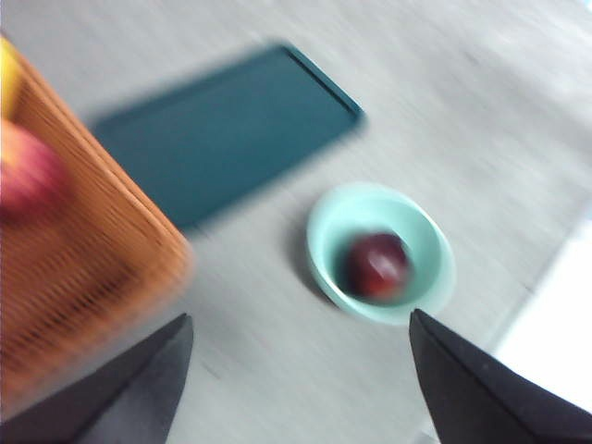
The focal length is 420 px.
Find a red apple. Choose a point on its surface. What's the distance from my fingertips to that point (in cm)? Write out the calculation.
Where the fingertips would meet: at (306, 323), depth: about 12.3 cm
Red apple: at (376, 263), depth: about 34.0 cm
Ahead = object depth - fingertip depth = 34.0 - 12.3 = 21.7 cm
Right of the fingertips: about 5.9 cm
Down from the fingertips: about 0.3 cm
Total distance = sqrt(ahead^2 + right^2 + down^2) = sqrt(21.7^2 + 5.9^2 + 0.3^2) = 22.5 cm
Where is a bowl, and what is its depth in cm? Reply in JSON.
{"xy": [354, 210], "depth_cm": 39.6}
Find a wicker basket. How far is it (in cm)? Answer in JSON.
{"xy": [89, 270], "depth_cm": 33.1}
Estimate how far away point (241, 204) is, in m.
0.402
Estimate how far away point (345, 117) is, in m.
0.490
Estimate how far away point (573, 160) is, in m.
0.553
